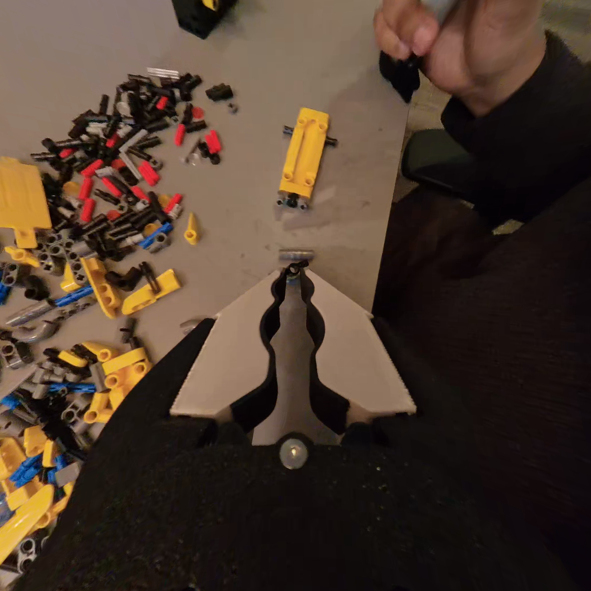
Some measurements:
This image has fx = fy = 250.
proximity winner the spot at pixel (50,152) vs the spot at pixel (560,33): The spot at pixel (50,152).
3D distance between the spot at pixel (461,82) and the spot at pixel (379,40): 7.7 cm.
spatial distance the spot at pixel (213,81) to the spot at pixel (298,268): 17.2 cm.
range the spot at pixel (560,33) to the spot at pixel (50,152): 229.7 cm.
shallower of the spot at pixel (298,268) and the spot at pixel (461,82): The spot at pixel (298,268).
